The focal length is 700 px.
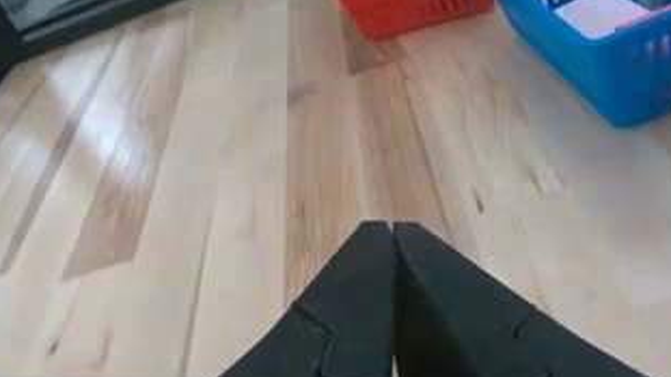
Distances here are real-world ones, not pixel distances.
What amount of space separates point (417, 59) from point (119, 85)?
0.918 ft

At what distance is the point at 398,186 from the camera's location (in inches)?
13.75

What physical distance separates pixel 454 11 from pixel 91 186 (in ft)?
0.87

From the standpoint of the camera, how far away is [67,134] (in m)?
0.55

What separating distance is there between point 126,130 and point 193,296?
8.36 inches

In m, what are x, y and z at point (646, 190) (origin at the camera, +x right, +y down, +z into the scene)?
(0.127, 0.000, 0.289)

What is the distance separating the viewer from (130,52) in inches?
25.33

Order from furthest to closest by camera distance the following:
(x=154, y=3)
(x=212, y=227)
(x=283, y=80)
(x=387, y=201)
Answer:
(x=154, y=3)
(x=283, y=80)
(x=212, y=227)
(x=387, y=201)

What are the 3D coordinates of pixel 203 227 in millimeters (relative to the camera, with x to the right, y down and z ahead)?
(-72, 20, 383)

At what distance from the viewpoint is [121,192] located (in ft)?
1.45

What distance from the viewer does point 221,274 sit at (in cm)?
34.6

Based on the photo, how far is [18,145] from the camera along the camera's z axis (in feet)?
1.85

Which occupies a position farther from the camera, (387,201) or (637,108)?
(387,201)

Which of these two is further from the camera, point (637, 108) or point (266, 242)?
point (266, 242)

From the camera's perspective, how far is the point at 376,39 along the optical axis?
1.572 ft

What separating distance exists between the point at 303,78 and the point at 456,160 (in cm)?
16.3

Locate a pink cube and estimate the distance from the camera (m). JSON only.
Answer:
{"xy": [605, 9], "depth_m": 0.346}

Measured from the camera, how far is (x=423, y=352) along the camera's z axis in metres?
0.08
